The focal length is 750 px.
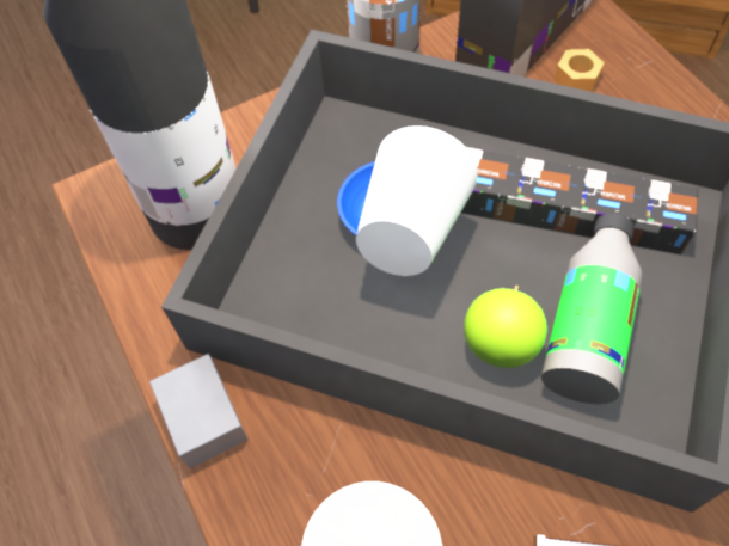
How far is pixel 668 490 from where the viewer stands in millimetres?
508

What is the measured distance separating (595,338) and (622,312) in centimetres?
3.3

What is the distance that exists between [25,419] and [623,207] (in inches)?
53.65

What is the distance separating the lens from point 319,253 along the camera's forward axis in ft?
2.12

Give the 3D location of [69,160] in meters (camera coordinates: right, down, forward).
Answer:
(-0.748, -0.285, 1.899)

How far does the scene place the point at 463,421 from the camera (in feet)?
1.74

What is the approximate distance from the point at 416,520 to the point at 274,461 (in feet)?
0.37

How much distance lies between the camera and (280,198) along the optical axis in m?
0.68

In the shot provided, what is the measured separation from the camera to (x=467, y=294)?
2.034 ft

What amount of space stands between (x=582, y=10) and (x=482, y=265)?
13.23 inches

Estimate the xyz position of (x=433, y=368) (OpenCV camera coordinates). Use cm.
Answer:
(5.4, 7.5, 58.8)

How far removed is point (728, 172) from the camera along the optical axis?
641 millimetres

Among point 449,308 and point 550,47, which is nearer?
point 449,308

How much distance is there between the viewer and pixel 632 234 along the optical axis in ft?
2.05

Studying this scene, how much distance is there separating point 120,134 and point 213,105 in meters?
0.07

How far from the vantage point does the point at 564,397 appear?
57.1 centimetres

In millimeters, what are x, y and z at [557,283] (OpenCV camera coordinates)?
(161, 9, 622)

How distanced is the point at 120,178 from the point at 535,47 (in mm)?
418

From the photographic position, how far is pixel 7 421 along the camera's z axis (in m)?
1.55
